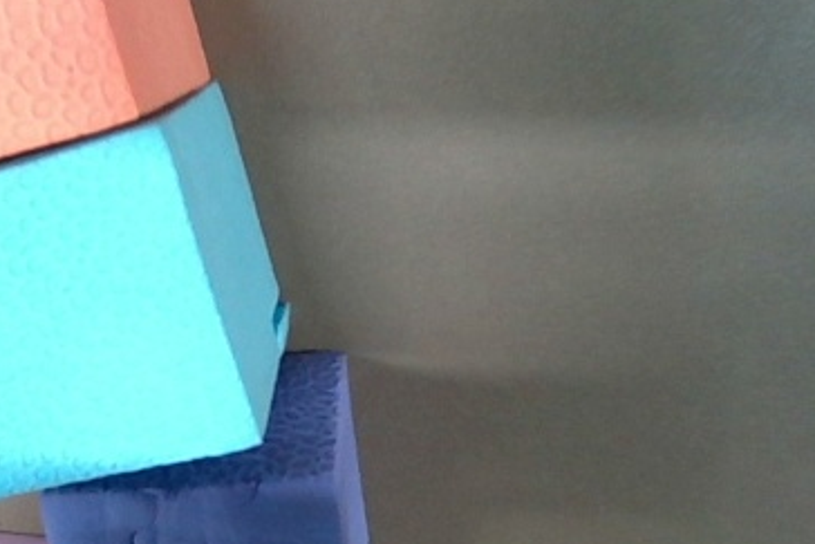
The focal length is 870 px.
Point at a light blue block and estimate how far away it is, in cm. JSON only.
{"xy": [81, 301], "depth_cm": 14.8}
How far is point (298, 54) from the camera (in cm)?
18.7
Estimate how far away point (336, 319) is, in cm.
21.0
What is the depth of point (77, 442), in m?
0.158
